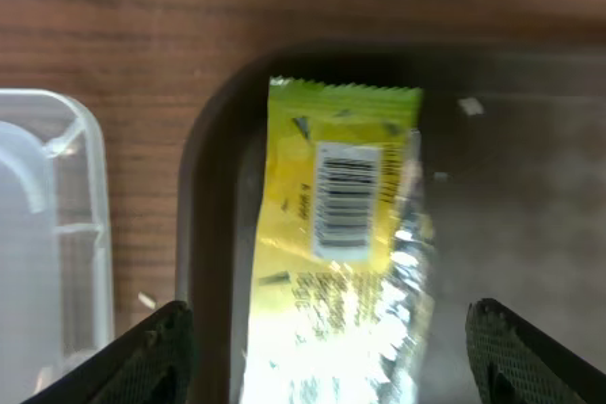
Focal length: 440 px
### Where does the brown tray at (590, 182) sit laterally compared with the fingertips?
right 0.090m

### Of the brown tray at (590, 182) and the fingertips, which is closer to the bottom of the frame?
the fingertips

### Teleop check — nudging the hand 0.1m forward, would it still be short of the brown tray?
nope

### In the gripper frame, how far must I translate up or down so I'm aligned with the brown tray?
up 0.003m

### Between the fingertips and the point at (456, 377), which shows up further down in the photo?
the point at (456, 377)

